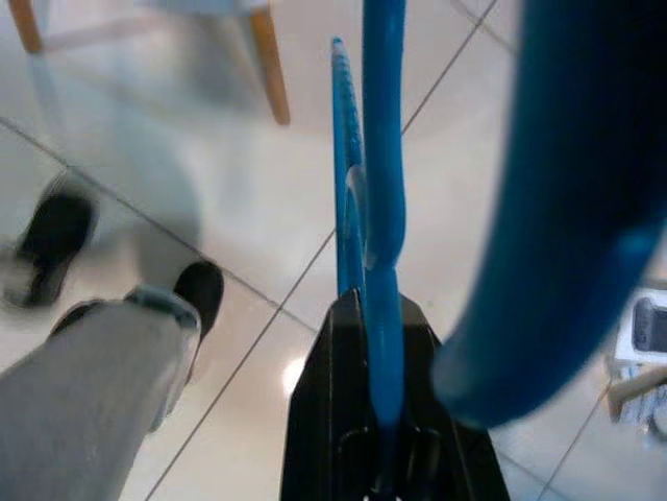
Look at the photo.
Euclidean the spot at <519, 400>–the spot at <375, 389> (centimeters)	2.4
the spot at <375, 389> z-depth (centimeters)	6.8
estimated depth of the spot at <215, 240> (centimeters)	60.5
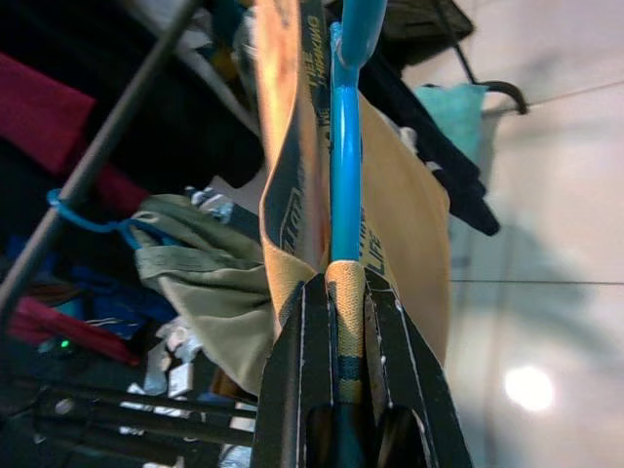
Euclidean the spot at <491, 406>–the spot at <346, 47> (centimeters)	92.8
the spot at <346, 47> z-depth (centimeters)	12.5
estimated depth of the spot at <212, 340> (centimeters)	36.0
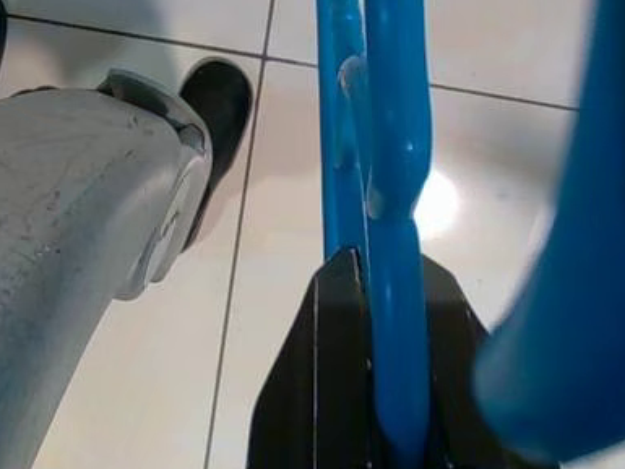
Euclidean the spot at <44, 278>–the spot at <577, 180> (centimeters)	11.6
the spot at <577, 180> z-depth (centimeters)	6.7
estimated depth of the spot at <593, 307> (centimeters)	6.6
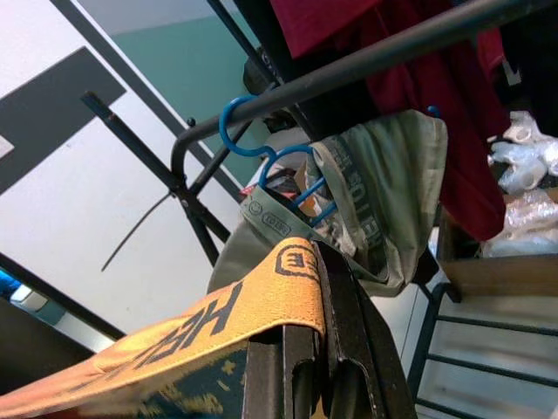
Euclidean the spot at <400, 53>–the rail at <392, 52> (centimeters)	0.5
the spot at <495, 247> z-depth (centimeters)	93.6
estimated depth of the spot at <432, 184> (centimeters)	39.8
